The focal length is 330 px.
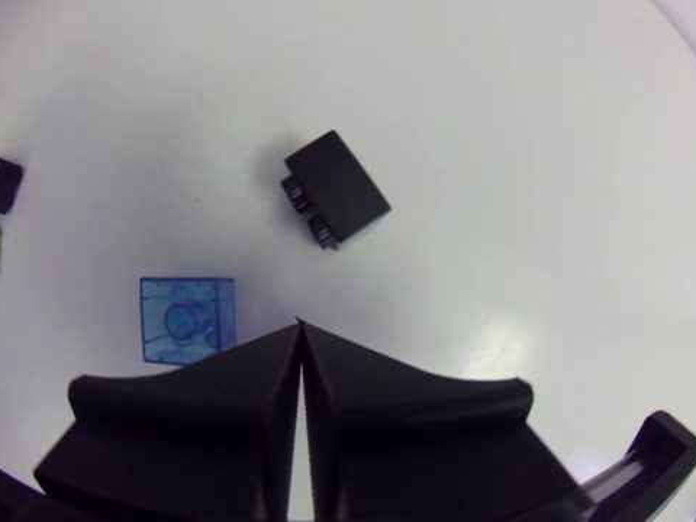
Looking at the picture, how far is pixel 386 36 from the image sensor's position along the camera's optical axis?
132mm

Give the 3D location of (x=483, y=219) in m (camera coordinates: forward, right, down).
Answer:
(0.129, 0.057, -0.016)

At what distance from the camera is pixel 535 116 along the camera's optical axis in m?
0.133

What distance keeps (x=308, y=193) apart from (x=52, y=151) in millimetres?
157

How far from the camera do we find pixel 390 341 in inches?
4.92

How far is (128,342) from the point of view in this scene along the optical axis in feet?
0.391

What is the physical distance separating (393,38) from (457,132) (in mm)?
56

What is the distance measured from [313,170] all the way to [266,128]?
0.158 ft

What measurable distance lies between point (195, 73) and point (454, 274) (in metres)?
0.148

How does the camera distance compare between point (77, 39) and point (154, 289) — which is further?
point (77, 39)

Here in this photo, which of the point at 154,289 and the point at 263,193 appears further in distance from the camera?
the point at 263,193

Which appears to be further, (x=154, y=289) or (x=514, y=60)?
(x=514, y=60)

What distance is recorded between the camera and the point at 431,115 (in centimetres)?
13.0

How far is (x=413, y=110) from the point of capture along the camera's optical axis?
5.12 inches

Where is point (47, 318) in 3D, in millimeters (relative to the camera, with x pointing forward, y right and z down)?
(117, -154, 33)

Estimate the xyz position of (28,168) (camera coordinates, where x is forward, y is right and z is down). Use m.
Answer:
(0.119, -0.185, -0.052)

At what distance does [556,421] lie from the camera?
12.7 centimetres

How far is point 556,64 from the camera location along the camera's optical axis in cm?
13.7

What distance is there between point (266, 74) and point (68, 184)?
116mm

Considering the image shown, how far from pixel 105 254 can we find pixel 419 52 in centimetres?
17.5

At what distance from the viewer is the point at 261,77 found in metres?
0.128
